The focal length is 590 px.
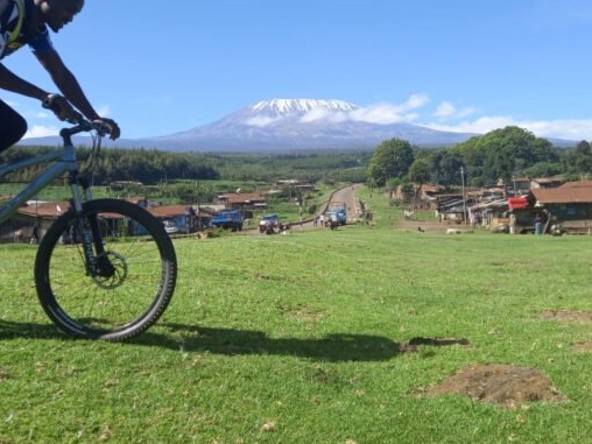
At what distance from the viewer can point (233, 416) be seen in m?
3.62

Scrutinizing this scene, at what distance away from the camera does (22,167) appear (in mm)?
4711

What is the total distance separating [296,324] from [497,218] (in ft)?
212

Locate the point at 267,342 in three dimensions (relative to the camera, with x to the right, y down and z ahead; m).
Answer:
(-0.25, 1.06, 5.30)

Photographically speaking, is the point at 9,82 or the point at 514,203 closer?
the point at 9,82

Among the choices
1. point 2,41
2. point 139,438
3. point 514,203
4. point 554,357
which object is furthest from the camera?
point 514,203

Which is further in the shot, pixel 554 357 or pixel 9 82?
pixel 554 357

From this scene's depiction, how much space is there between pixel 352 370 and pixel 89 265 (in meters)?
2.24

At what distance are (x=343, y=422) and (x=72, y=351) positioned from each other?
2.04m

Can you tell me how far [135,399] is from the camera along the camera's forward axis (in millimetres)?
3686

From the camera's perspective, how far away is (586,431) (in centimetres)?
366

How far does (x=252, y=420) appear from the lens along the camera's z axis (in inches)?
142

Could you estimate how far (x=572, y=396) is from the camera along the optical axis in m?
4.24

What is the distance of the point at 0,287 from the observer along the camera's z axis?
20.2ft

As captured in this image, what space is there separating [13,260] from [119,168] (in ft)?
236

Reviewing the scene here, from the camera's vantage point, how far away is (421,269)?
1326 cm

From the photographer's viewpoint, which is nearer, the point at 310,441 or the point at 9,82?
the point at 310,441

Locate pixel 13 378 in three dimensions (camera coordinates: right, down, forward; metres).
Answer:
(-1.78, 0.98, 3.82)

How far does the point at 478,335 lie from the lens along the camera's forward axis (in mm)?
6045

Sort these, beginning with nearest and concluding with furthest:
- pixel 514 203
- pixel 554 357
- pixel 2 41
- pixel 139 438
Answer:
pixel 139 438, pixel 2 41, pixel 554 357, pixel 514 203

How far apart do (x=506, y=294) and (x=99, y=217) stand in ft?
21.6

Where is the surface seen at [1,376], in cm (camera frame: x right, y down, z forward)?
(-185, 97, 382)

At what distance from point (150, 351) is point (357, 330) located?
7.50 ft
